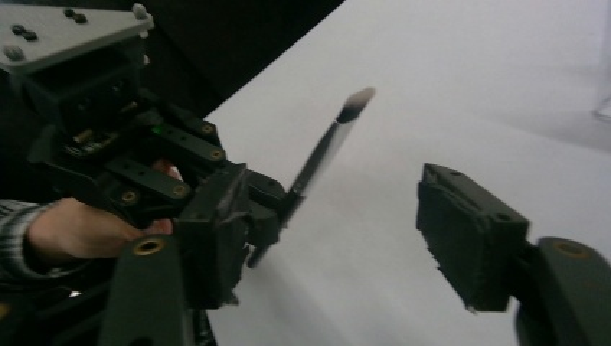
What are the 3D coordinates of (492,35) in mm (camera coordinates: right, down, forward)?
(184, -135, 306)

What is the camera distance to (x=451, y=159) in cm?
23.9

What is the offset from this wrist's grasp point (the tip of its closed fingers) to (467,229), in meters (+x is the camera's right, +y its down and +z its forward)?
(0.030, 0.007, -0.037)

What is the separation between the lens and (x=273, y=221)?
0.468ft

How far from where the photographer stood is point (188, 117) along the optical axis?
0.606 feet

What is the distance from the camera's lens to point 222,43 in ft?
3.82

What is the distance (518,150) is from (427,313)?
0.13 metres

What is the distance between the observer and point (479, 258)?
72 mm

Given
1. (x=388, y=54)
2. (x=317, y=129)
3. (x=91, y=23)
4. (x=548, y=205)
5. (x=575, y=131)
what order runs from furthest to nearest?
(x=388, y=54) → (x=317, y=129) → (x=575, y=131) → (x=548, y=205) → (x=91, y=23)

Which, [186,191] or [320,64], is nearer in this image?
[186,191]

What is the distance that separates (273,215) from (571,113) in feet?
0.72

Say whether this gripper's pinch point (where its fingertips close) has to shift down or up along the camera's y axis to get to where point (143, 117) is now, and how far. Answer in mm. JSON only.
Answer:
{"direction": "up", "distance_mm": 38}

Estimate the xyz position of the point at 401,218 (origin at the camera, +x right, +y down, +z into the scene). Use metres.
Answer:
(0.070, 0.033, 0.228)

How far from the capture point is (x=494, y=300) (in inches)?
2.90

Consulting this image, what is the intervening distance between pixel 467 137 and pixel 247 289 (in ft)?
0.70

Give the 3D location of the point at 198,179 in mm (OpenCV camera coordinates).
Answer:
(-61, 4, 178)

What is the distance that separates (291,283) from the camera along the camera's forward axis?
9.37 inches

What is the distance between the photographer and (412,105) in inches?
11.69

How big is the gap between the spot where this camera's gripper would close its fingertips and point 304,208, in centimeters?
17.0

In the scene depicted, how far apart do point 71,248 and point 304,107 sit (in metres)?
0.27

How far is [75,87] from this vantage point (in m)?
0.14

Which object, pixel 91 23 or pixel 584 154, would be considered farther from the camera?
pixel 584 154

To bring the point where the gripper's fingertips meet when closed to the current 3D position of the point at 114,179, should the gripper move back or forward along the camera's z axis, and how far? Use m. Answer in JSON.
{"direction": "forward", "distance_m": 0.036}

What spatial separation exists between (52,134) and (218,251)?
0.14 metres

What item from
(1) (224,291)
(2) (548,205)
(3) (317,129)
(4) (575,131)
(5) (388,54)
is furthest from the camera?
(5) (388,54)

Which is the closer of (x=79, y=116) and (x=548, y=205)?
(x=79, y=116)

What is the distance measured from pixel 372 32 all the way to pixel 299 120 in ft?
0.56
